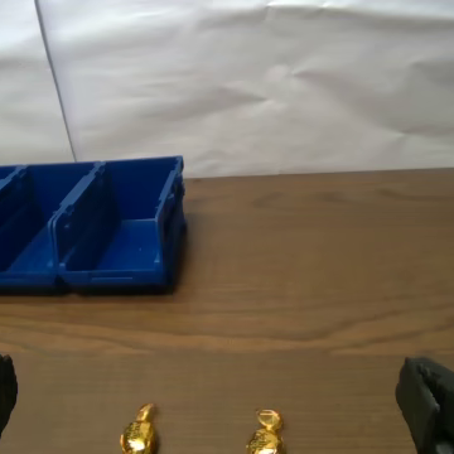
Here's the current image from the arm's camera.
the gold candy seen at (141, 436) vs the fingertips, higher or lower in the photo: lower
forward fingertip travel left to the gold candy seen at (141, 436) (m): 0.09
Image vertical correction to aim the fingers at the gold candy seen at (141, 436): down
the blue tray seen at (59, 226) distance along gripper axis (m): 0.26
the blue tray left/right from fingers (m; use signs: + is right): -0.14
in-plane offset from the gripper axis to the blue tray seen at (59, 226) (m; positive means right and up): -0.14, -0.10
